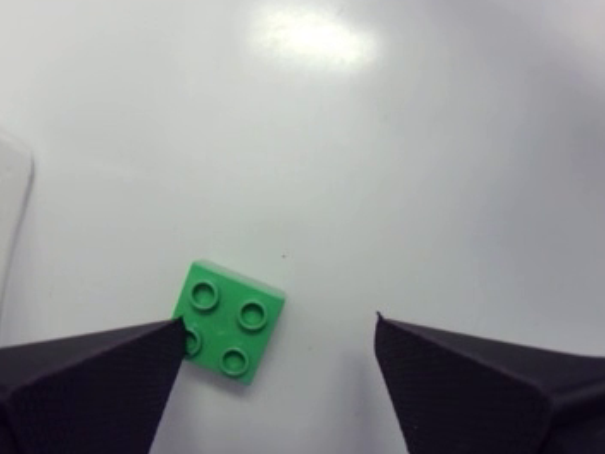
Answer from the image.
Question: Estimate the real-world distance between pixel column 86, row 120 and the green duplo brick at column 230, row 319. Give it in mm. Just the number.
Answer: 98

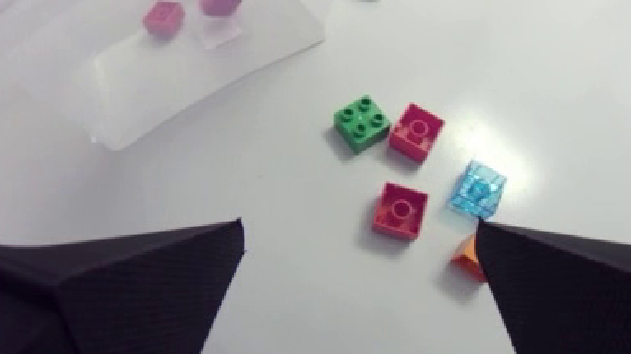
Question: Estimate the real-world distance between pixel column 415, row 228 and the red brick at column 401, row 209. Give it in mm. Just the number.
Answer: 17

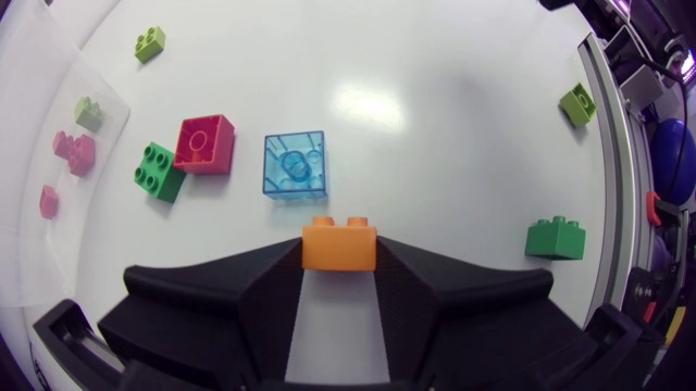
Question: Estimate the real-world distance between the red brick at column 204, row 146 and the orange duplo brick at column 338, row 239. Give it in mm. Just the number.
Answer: 95

